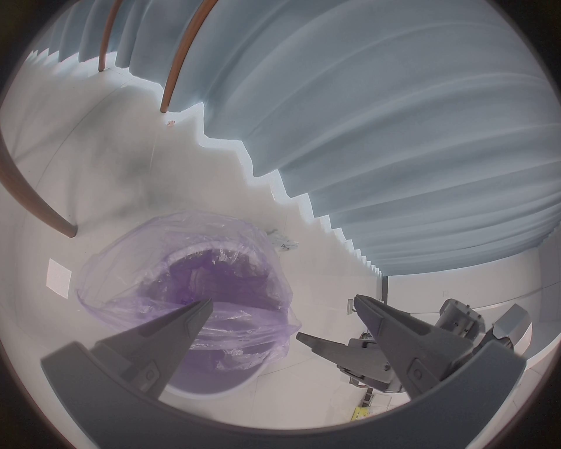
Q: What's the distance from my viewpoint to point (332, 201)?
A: Close to 66.7 centimeters.
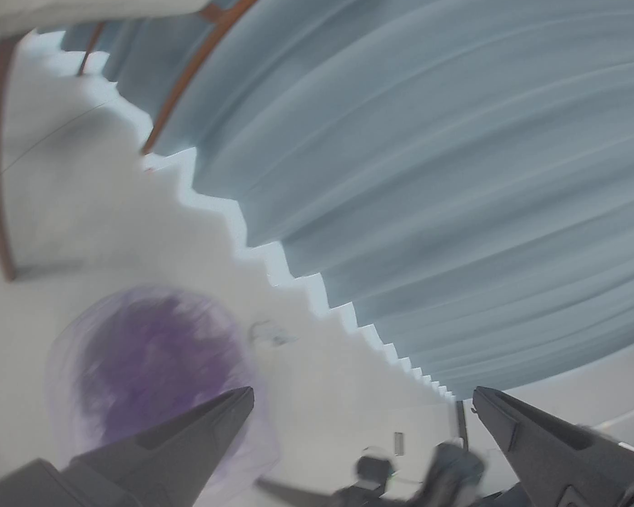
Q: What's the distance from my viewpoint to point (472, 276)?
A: Close to 68.0 centimeters.
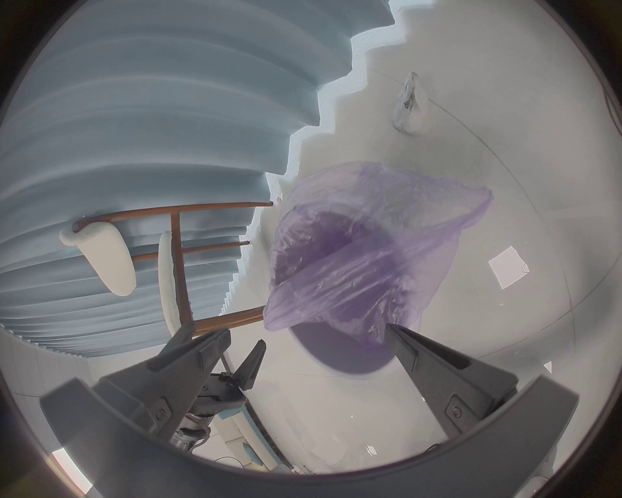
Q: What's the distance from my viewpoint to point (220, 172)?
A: Close to 54.2 centimeters.
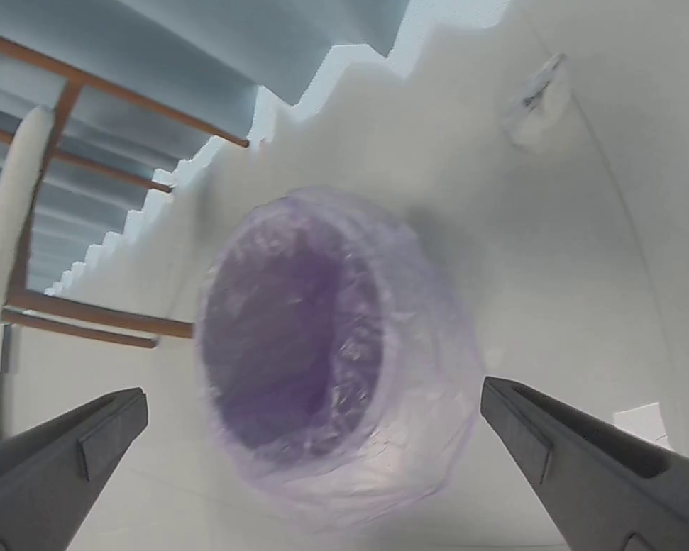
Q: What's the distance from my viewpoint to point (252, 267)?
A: Close to 35.7 centimeters.
